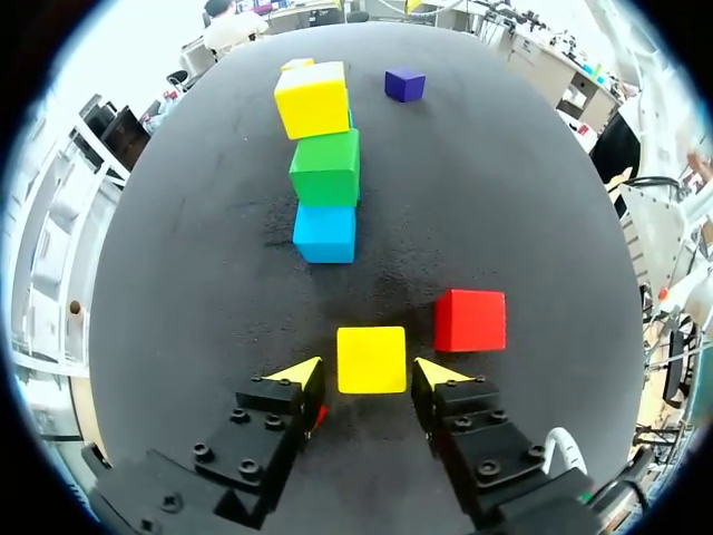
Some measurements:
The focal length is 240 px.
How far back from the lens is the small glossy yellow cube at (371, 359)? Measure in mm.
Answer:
98 mm.
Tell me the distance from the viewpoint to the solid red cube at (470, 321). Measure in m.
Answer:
0.107 m.
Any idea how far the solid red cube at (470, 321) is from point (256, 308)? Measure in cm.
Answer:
12.5 cm.
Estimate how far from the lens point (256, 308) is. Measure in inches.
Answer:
5.4 in.
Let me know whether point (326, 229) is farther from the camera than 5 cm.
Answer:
Yes.
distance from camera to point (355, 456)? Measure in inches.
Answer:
4.3 in.
